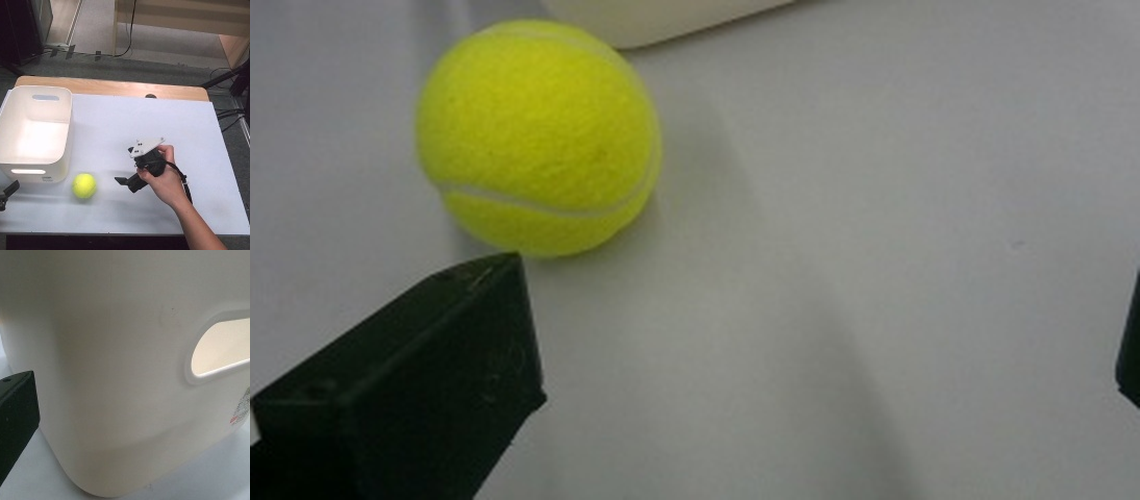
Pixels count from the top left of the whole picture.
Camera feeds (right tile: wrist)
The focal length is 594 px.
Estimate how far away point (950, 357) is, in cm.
18.0
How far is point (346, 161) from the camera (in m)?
0.218
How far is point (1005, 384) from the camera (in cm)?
17.6
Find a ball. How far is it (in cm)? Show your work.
Position in the image: (539, 134)
Edges: (417, 138), (659, 138)
Apparent span = 659 − 417 = 242 px
Real span ≈ 6.3 cm
Depth = focal length × real span ÷ apparent span = 594 × 6.3 ÷ 242 = 15.5 cm
